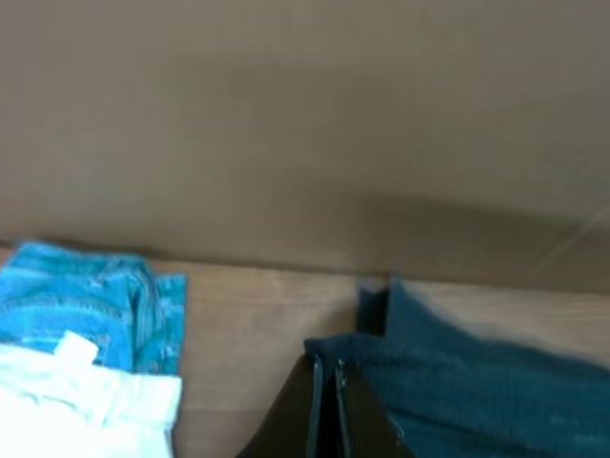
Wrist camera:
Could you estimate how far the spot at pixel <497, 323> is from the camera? It's about 19.2 inches away.
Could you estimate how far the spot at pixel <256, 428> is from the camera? It's about 16.9 inches away.
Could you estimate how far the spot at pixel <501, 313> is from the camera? It's about 19.5 inches away.
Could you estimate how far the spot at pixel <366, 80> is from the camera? It's about 10.5 inches away.
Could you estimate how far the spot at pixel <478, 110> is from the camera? It's about 10.9 inches away.
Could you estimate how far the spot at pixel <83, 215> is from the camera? It's about 18.3 inches away.
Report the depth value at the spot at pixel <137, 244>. Somewhere near 20.2 inches.
